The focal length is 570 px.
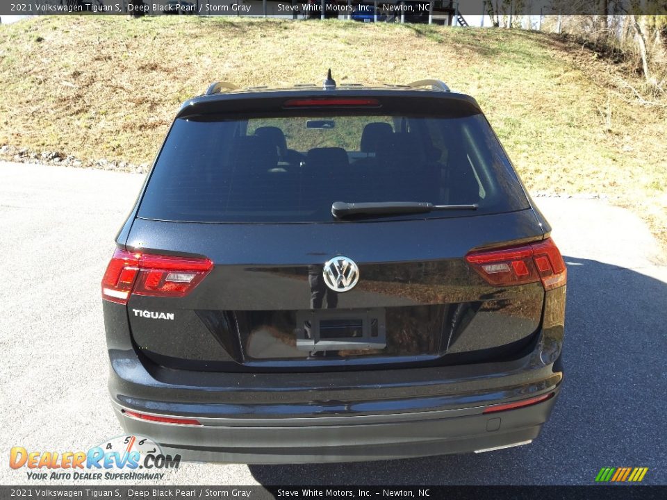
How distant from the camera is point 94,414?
11.0 ft

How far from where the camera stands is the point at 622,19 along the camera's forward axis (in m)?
23.6

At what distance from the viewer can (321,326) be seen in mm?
2139

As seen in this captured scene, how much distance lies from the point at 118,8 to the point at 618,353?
33097 mm

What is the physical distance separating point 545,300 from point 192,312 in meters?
1.37

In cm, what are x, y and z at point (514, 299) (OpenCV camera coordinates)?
(69, 19, 221)

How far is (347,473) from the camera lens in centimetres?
284

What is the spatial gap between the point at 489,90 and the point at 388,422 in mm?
20463

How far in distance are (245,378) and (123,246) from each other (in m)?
0.70

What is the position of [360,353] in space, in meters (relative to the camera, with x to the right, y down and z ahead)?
(0.10, 0.39, 2.17)

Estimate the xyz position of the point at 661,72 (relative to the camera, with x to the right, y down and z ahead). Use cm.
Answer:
(1231, -667, 2158)

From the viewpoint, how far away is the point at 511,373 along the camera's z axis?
87.1 inches

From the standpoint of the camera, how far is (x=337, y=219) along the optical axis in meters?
2.17

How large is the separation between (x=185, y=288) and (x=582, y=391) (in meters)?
2.68

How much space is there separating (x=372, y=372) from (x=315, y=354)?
22 centimetres

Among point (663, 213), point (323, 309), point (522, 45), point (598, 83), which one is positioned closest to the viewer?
point (323, 309)

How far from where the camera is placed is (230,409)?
83.6 inches

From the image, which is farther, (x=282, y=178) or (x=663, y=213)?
(x=663, y=213)

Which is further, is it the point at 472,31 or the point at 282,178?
the point at 472,31

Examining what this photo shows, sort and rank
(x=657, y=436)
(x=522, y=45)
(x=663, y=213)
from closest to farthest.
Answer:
(x=657, y=436)
(x=663, y=213)
(x=522, y=45)

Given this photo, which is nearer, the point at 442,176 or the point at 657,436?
the point at 442,176

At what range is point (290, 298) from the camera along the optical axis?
2.09m

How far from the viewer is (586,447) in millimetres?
3029
